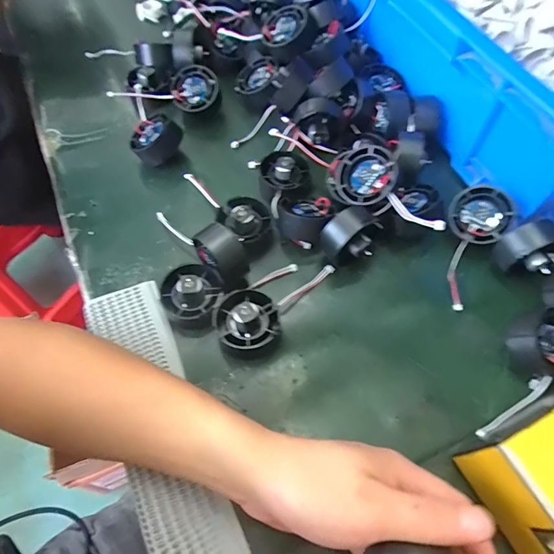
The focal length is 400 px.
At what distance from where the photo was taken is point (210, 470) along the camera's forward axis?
22.6cm

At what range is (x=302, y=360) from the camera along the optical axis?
32.1cm

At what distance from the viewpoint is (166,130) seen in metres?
0.411

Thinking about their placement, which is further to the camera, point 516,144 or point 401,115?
point 401,115

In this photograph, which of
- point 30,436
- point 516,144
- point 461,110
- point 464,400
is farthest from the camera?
point 461,110

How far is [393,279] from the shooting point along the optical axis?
14.75 inches

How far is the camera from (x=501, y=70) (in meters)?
0.331

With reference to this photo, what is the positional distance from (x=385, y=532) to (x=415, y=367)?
153mm

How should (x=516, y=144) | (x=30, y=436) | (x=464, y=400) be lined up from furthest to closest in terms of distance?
(x=516, y=144) > (x=464, y=400) > (x=30, y=436)

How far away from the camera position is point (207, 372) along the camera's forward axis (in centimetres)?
32.2

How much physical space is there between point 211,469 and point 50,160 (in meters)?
0.390

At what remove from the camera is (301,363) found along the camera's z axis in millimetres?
320

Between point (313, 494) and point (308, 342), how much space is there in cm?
13.9

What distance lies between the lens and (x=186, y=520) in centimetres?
26.9

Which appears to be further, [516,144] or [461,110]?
[461,110]

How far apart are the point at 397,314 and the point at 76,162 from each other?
14.90 inches

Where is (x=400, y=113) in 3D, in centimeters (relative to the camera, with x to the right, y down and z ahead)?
(12.6, -16.7, 41.3)

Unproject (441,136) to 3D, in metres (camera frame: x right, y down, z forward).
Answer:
(0.173, -0.147, 0.424)

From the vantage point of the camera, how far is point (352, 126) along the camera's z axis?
0.436 meters

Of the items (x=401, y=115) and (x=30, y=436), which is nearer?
(x=30, y=436)

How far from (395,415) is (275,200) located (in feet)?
0.739

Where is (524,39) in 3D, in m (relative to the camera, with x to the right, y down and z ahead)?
(0.281, -0.269, 0.458)

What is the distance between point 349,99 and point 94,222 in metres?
0.298
